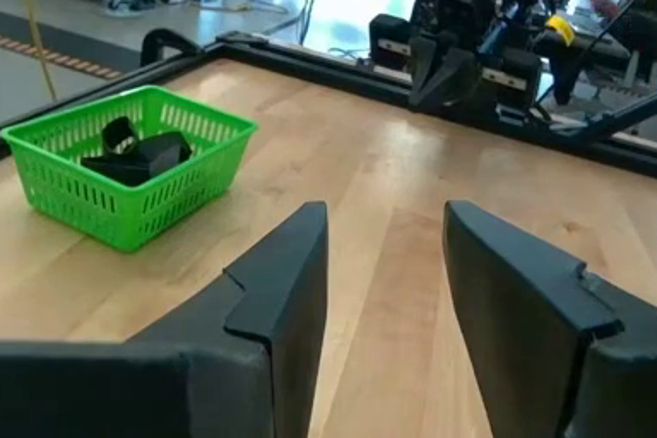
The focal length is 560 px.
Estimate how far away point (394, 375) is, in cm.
33.0
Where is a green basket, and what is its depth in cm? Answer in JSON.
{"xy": [122, 213], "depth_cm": 36.1}
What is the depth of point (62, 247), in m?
0.370
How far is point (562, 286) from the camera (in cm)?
7.0
